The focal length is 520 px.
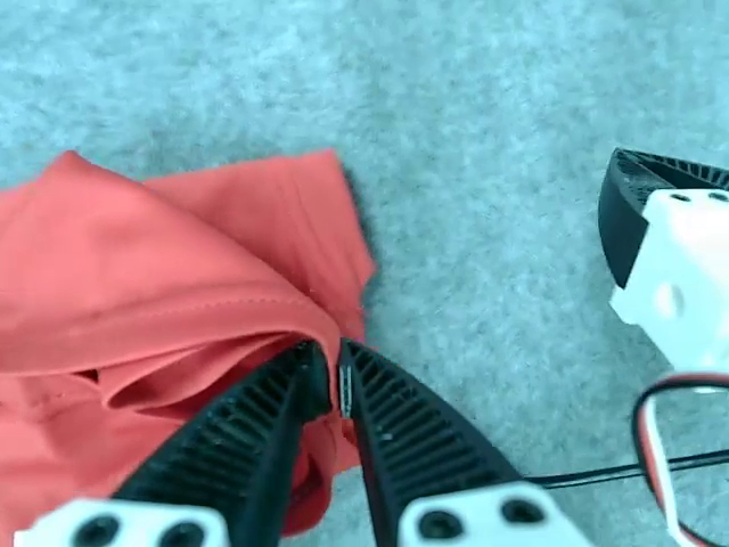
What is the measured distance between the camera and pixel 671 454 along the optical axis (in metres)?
0.263

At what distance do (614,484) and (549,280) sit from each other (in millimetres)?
103

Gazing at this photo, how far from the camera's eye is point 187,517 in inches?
2.86

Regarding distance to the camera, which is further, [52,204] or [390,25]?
[390,25]

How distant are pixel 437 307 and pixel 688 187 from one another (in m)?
0.108

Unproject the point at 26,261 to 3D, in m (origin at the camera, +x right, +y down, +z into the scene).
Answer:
(-0.107, -0.002, 0.172)

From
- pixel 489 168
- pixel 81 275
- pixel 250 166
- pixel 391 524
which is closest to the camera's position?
pixel 391 524

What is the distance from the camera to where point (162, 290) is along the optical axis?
0.530ft

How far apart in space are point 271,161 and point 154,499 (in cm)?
15.5

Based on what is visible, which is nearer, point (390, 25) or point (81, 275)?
point (81, 275)

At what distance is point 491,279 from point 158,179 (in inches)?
6.09

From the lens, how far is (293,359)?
4.75 inches

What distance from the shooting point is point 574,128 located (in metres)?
0.272

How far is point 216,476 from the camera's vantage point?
8.5 centimetres

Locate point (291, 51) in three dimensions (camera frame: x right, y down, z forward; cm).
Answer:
(-2.7, -9.7, 23.4)

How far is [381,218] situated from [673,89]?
192mm

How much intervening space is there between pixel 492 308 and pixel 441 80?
0.375 ft

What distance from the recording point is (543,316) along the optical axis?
25.3cm

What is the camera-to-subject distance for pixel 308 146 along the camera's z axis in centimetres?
23.2

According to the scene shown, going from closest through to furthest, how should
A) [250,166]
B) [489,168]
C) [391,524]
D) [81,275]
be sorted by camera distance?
[391,524]
[81,275]
[250,166]
[489,168]

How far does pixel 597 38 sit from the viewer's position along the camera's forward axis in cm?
28.2

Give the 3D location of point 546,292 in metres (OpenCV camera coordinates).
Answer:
(0.096, 0.012, 0.255)
